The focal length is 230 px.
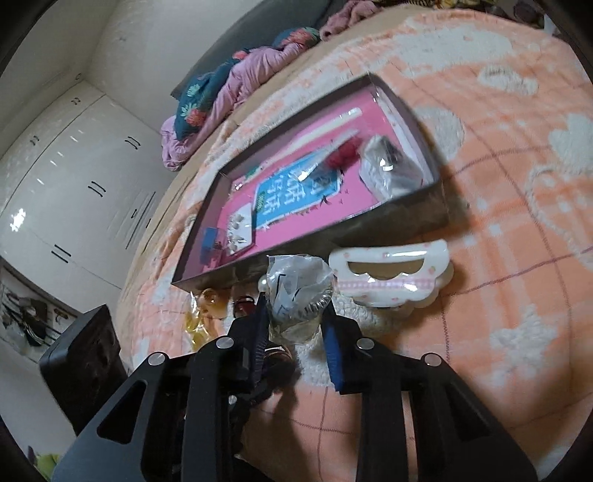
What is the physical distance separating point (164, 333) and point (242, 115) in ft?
3.14

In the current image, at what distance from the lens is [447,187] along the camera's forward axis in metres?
0.13

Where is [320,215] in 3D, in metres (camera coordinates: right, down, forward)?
(0.023, -0.025, 0.200)

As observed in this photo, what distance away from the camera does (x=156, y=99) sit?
194.0 centimetres

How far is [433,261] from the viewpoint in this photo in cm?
9.8

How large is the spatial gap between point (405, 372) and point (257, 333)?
5.8 centimetres

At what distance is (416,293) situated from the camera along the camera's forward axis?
0.10 metres

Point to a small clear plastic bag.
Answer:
(298, 292)

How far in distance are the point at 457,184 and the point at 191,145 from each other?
170.2 centimetres

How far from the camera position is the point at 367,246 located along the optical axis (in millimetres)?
144

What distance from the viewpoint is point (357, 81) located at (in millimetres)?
230

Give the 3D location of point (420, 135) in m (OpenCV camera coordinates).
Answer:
(0.080, -0.069, 0.116)

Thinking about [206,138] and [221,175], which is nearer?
[221,175]

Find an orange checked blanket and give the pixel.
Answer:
(519, 222)

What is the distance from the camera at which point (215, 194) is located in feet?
1.19

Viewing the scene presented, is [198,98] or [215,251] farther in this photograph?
[198,98]

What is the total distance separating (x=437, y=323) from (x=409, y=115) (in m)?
0.14

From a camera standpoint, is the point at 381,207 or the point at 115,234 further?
the point at 115,234

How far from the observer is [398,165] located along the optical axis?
0.430 ft
